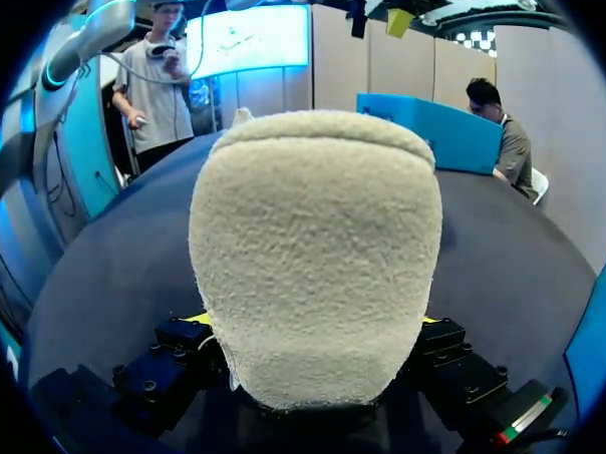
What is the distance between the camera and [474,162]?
35.9cm

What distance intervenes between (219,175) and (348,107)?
6.789 feet

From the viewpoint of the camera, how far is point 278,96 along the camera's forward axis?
1624 millimetres

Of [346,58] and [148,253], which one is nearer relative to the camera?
[148,253]

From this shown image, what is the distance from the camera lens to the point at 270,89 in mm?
1588

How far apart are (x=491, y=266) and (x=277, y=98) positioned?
1.95 m

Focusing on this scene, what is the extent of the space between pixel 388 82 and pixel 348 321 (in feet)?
7.70

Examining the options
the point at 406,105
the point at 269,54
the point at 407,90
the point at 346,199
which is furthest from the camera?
the point at 407,90

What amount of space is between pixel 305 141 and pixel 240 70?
6.378 feet

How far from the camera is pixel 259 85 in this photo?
1568mm

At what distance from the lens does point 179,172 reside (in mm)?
403

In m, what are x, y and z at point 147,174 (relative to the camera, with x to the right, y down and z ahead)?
(-0.406, -0.138, 0.433)

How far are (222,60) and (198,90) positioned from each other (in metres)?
0.46

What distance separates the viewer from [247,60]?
4.308 feet

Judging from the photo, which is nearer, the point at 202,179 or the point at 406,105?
the point at 202,179

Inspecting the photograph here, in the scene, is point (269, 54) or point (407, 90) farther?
point (407, 90)

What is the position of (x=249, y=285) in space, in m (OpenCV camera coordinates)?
(-0.014, 0.015, 0.051)

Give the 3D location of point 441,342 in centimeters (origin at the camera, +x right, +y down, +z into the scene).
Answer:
(5.3, 4.4, 5.9)

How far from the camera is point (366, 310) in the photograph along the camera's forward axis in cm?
5.1

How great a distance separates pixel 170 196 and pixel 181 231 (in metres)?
0.12

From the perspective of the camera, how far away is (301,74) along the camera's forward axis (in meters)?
1.49

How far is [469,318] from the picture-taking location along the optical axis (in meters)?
0.11

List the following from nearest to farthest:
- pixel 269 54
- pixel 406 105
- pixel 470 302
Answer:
pixel 470 302, pixel 406 105, pixel 269 54
